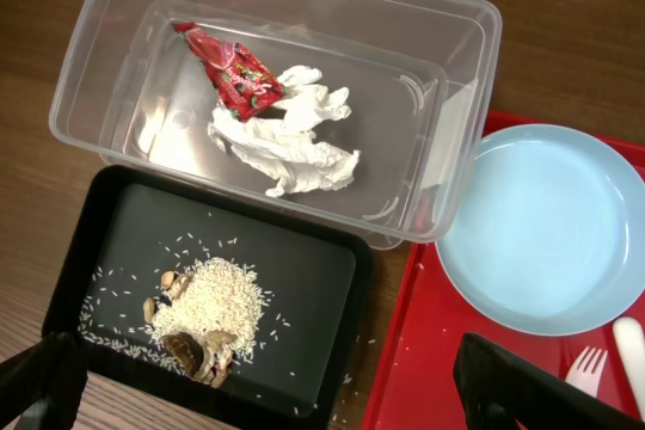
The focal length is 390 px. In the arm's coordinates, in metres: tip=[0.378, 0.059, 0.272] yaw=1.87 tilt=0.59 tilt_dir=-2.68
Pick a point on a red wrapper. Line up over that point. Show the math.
Red wrapper: at (250, 88)
Going straight down, the gripper lands at: (300, 289)
Error right in the picture ~ -0.047 m
Error up in the picture ~ 0.185 m
Picture right, in the arm's axes = (cos(yaw), sin(yaw)) = (cos(1.87), sin(1.87)) = (-0.295, 0.956)
Picture up, in the arm's axes = (-sin(yaw), cos(yaw)) = (-0.956, -0.295)
Move = error right * picture right + error up * picture up = -0.047 * (-0.295, 0.956) + 0.185 * (-0.956, -0.295) = (-0.163, -0.100) m
New position = tip + move = (0.378, 0.059) + (-0.163, -0.100) = (0.215, -0.041) m
Length of the move = sqrt((-0.163)**2 + (-0.100)**2) = 0.191 m
Already lined up (within 0.02 m)? 0.191 >= 0.02, so no
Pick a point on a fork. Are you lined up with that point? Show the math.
Fork: at (584, 374)
Going straight down, the gripper lands at: (300, 289)
Error right in the picture ~ 0.245 m
Error up in the picture ~ -0.069 m
Picture right, in the arm's axes = (cos(yaw), sin(yaw)) = (cos(1.87), sin(1.87)) = (-0.295, 0.956)
Picture up, in the arm's axes = (-sin(yaw), cos(yaw)) = (-0.956, -0.295)
Move = error right * picture right + error up * picture up = 0.245 * (-0.295, 0.956) + (-0.069) * (-0.956, -0.295) = (-0.006, 0.255) m
New position = tip + move = (0.378, 0.059) + (-0.006, 0.255) = (0.372, 0.314) m
Length of the move = sqrt((-0.006)**2 + 0.255**2) = 0.255 m
Lined up (within 0.02 m)? 0.255 >= 0.02, so no
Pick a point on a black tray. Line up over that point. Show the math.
Black tray: at (143, 210)
Going straight down, the gripper lands at: (300, 289)
Error right in the picture ~ -0.159 m
Error up in the picture ~ 0.075 m
Picture right, in the arm's axes = (cos(yaw), sin(yaw)) = (cos(1.87), sin(1.87)) = (-0.295, 0.956)
Picture up, in the arm's axes = (-sin(yaw), cos(yaw)) = (-0.956, -0.295)
Move = error right * picture right + error up * picture up = -0.159 * (-0.295, 0.956) + 0.075 * (-0.956, -0.295) = (-0.025, -0.174) m
New position = tip + move = (0.378, 0.059) + (-0.025, -0.174) = (0.353, -0.115) m
Length of the move = sqrt((-0.025)**2 + (-0.174)**2) = 0.176 m
Already lined up (within 0.02 m)? 0.176 >= 0.02, so no
